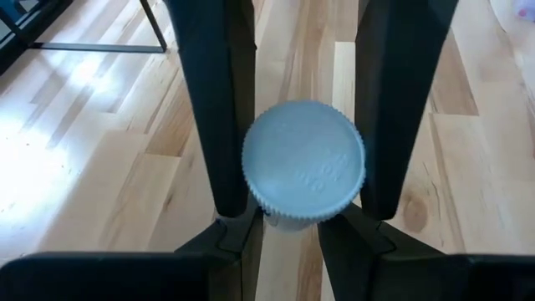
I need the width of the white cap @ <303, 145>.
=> The white cap @ <303, 145> is roughly 2.9 cm across.
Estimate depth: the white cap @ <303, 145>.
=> Looking through the camera, the white cap @ <303, 145> is about 6.6 cm away.
